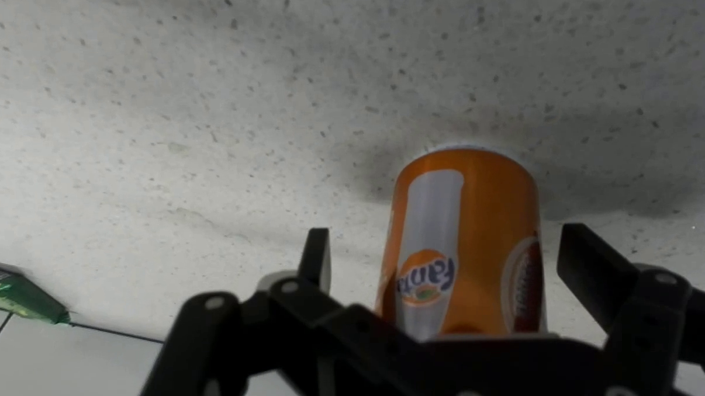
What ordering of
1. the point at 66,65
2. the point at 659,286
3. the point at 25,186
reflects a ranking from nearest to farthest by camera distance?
the point at 659,286 < the point at 66,65 < the point at 25,186

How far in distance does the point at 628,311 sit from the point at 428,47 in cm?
8.3

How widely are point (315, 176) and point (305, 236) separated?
54mm

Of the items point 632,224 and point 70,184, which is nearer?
point 632,224

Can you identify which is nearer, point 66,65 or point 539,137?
point 539,137

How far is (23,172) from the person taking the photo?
23.7 centimetres

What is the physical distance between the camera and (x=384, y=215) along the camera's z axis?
0.638 feet

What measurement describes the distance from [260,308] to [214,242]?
15.3 centimetres

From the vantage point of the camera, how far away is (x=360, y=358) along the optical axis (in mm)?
84

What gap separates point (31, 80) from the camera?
17.3 centimetres

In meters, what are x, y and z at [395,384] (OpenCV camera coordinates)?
(0.008, 0.033, 0.075)

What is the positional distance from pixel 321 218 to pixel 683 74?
14.7 centimetres

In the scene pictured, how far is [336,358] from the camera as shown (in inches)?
3.66

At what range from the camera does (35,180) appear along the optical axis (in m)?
0.24

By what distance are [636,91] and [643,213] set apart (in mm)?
60

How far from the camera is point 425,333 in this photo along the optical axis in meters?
0.12

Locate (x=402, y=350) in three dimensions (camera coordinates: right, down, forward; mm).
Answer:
(10, 30, 85)

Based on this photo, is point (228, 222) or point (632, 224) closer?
point (632, 224)

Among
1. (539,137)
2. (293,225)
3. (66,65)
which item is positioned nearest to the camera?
(539,137)

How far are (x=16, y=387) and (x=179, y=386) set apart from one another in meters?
0.56

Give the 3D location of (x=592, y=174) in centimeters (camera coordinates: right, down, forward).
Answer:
(8.2, -0.8, 14.6)

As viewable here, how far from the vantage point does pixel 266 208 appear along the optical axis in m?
0.21

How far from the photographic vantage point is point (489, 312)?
0.389ft
